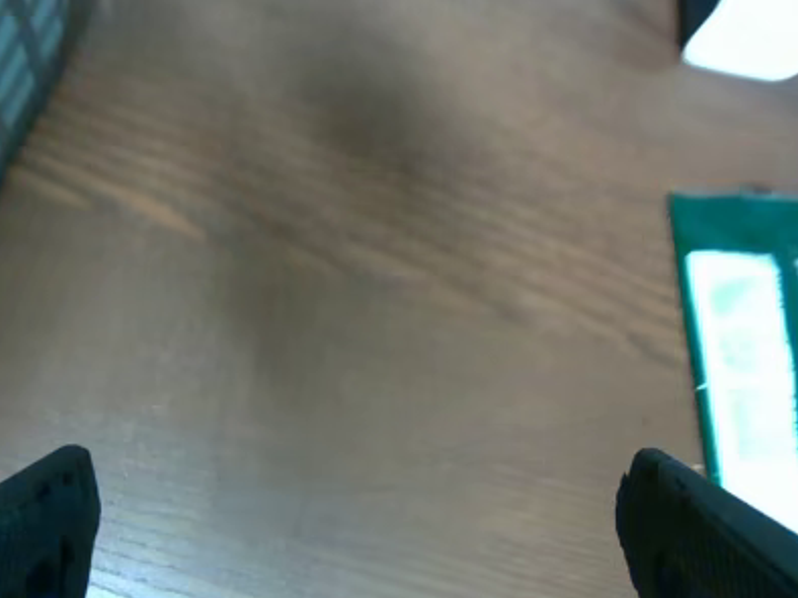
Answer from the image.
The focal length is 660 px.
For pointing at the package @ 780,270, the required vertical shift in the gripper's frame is down.
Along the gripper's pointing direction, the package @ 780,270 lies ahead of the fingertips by 26.9 cm.
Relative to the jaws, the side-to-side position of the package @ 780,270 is 25.0 cm to the right.
